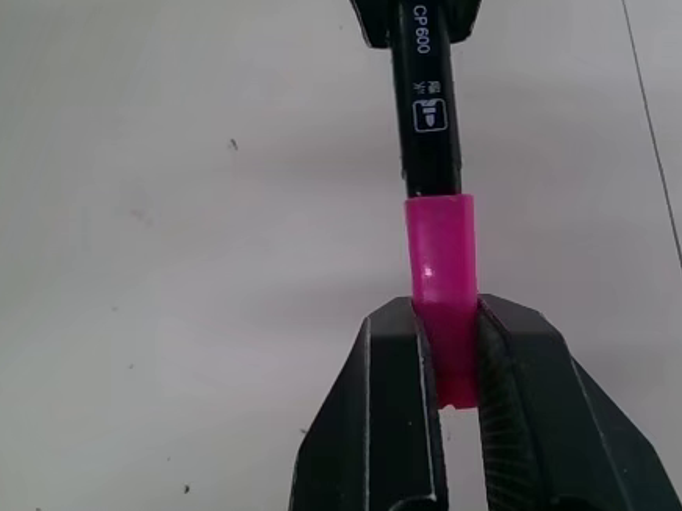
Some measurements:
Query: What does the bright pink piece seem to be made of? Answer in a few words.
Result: Smooth plastic
Query: How far off is the tiny bright pink plastic cap at column 438, row 283 from the spot at column 674, row 189?
Result: approx. 191 millimeters
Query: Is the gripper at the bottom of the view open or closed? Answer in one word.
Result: Closed
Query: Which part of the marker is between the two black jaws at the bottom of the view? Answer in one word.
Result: Cap
Query: Looking at this photo, what's the depth of the tiny bright pink plastic cap at column 438, row 283?
Result: approx. 94 millimeters
